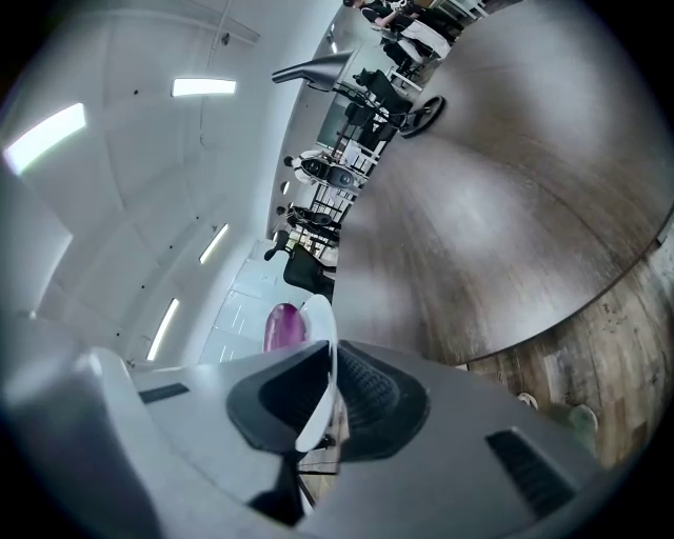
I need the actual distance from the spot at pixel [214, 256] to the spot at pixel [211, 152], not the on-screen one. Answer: 278 cm
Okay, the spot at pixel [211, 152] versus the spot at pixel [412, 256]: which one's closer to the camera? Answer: the spot at pixel [412, 256]
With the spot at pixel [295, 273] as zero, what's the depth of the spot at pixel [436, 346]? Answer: -124 cm
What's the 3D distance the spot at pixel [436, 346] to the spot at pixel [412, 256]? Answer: 16 cm
